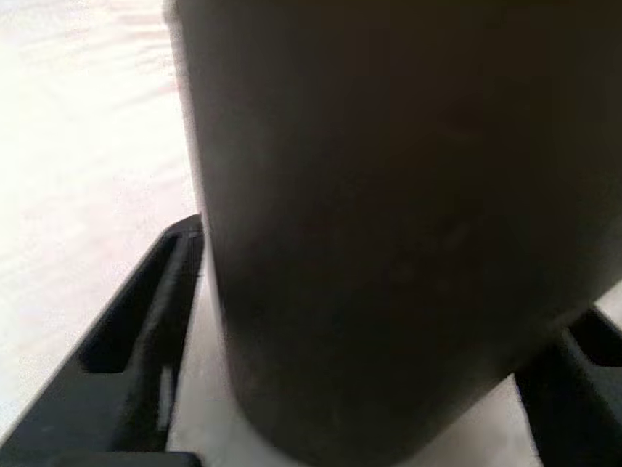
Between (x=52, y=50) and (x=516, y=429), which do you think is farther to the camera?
(x=52, y=50)

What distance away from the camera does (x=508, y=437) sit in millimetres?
122

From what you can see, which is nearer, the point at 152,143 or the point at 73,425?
the point at 73,425

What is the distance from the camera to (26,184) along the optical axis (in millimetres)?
166

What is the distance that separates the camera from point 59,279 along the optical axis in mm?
139

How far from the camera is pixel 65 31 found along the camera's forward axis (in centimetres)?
25.0

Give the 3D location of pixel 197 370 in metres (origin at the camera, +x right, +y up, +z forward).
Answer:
(-0.031, -0.037, 0.125)

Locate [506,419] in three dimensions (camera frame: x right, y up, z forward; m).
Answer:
(0.052, -0.050, 0.125)

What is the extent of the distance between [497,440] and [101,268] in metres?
0.12

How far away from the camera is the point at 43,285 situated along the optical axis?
0.14 meters

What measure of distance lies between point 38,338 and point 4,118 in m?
0.11

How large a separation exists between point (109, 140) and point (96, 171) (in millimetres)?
20

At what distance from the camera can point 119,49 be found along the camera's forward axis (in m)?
0.24

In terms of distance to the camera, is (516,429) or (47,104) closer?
(516,429)

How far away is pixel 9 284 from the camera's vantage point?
136 millimetres

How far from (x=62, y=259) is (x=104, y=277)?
0.01 metres

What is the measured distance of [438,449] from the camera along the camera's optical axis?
11.8 centimetres
